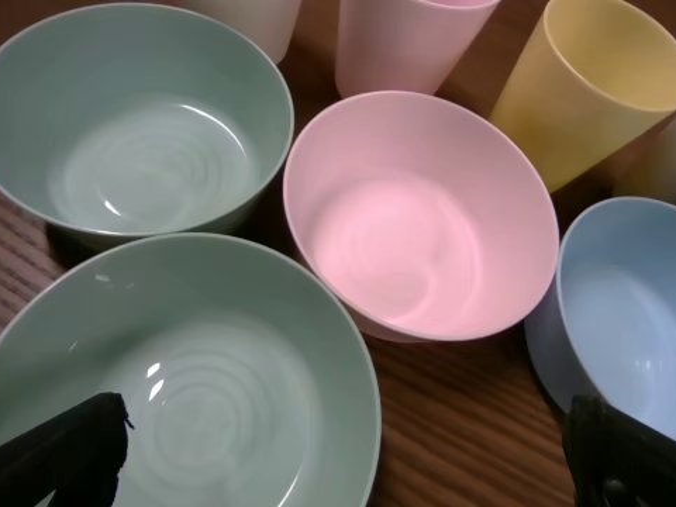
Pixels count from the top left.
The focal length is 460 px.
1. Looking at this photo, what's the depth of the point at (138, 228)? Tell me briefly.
21.0 cm or so.
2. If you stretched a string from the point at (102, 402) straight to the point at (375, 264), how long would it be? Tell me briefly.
My estimate is 15.2 cm.
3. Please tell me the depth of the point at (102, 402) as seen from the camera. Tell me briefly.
8.8 cm, roughly.
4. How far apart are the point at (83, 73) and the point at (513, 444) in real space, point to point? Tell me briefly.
Estimated: 26.0 cm.
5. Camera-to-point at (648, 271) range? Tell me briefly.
23.8 cm or so.
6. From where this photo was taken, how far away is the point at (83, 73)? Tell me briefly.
It's 21.6 cm away.
